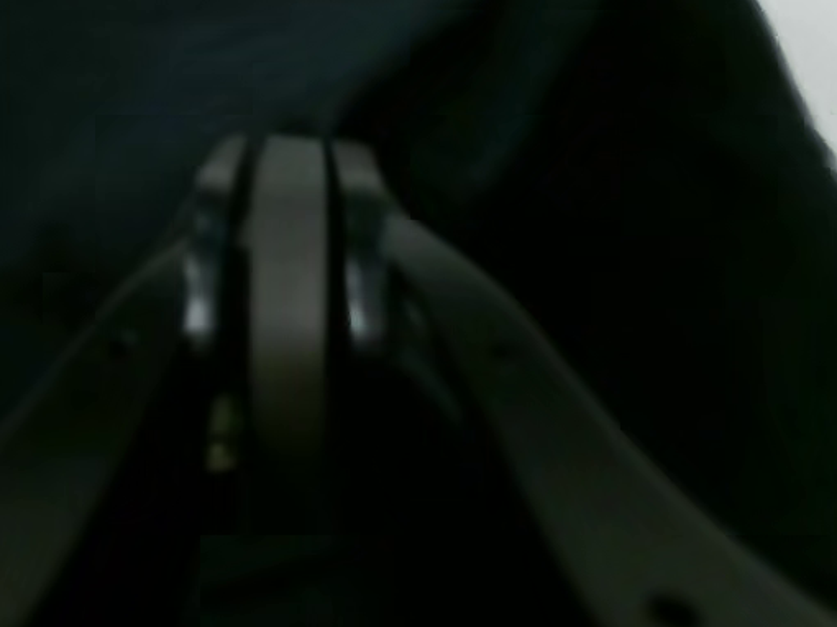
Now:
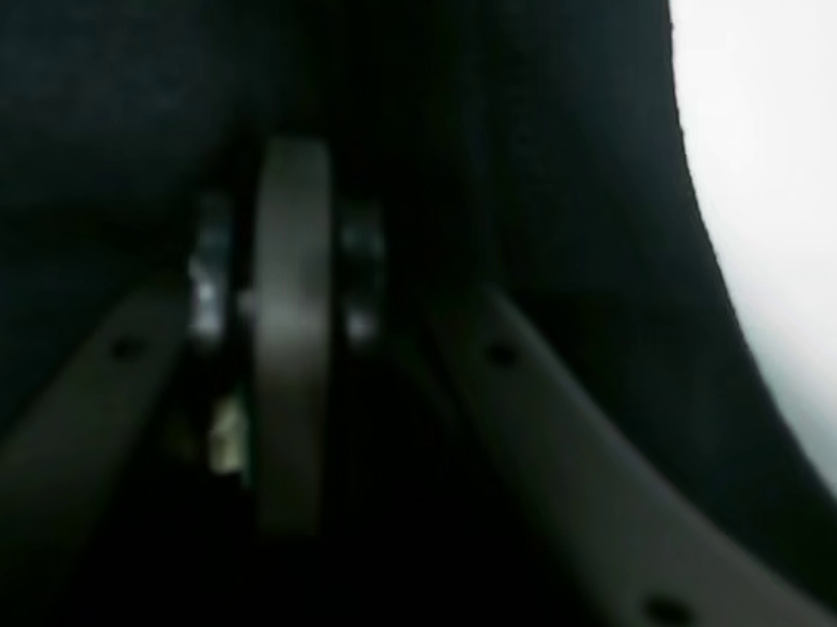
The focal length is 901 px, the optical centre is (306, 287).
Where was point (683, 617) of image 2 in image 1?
on the gripper
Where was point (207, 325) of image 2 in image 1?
on the gripper
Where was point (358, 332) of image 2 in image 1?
on the gripper
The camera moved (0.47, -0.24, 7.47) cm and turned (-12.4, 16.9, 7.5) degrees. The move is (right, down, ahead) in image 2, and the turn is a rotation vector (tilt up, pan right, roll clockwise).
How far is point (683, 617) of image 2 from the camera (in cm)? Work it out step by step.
Match in image 1: it moves with the camera, so can't triangulate
Estimated depth: about 5.8 cm
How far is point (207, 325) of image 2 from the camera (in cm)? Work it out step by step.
Match in image 1: it moves with the camera, so can't triangulate
Estimated depth: about 9.3 cm
